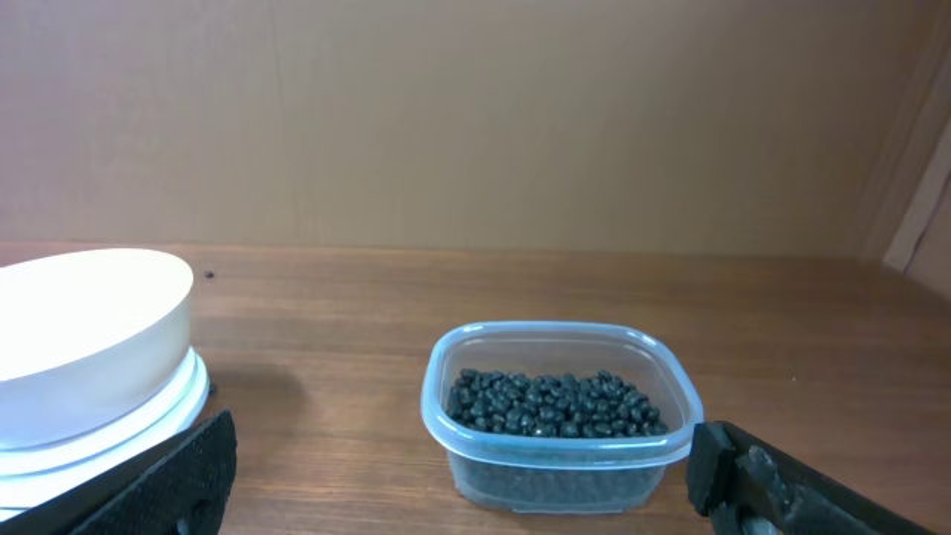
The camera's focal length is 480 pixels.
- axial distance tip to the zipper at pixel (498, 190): Not in view.
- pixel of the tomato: Not in this picture.
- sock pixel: No sock visible.
- tiny round black beads position in the image: (557, 404)
